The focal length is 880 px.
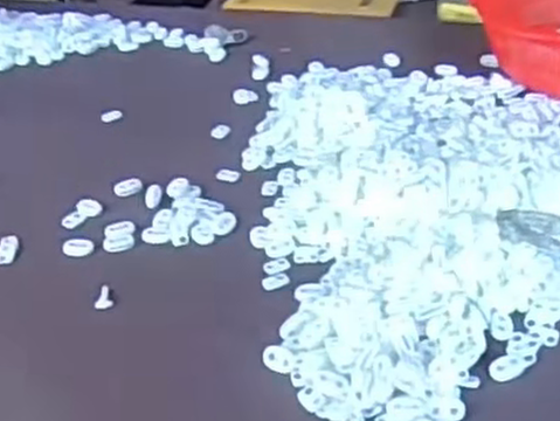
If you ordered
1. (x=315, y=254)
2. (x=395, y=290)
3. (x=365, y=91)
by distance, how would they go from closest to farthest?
(x=395, y=290) < (x=315, y=254) < (x=365, y=91)

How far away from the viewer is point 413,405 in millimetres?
497

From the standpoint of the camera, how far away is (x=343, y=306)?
56.4cm

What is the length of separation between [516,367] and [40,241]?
1.214 ft

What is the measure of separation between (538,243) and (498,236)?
2.7 cm

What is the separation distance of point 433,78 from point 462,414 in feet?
1.419

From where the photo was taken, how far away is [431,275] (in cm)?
57.5

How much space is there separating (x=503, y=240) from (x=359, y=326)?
0.120 metres

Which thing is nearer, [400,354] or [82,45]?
[400,354]

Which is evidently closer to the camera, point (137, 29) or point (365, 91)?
point (365, 91)

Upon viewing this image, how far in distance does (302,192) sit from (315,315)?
14.7 cm

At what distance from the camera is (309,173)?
712 mm

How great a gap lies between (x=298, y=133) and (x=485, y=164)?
187mm

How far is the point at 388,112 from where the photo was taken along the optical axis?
2.576 feet

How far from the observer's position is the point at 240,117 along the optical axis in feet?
2.716

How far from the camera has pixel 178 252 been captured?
2.172 ft

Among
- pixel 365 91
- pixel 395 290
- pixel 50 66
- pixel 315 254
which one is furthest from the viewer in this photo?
pixel 50 66

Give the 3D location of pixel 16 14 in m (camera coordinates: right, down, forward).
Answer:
(-0.308, -0.230, 1.051)

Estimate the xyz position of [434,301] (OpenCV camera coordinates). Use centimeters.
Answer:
(10.0, 5.9, 56.3)

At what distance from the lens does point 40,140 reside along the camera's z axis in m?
0.814

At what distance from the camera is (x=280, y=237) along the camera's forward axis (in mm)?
653

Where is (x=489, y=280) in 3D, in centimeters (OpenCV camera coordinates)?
(13.8, 4.6, 57.2)

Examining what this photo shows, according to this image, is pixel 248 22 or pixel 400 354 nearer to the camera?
pixel 400 354
